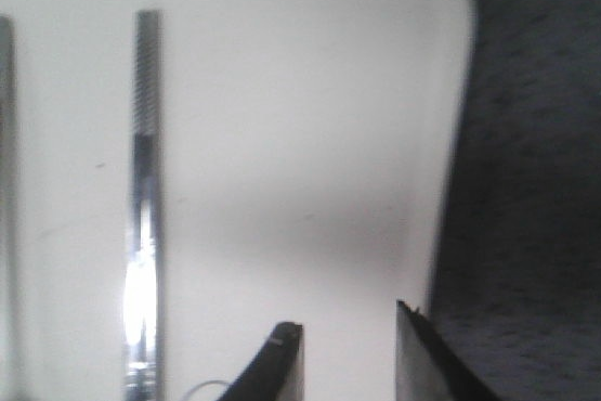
I need to move sideways to line up with the slim silver utensil handle at (143, 277), and the move is 0.076 m left.
The fingertips would draw level with the slim silver utensil handle at (143, 277) after a forward move of 0.075 m.
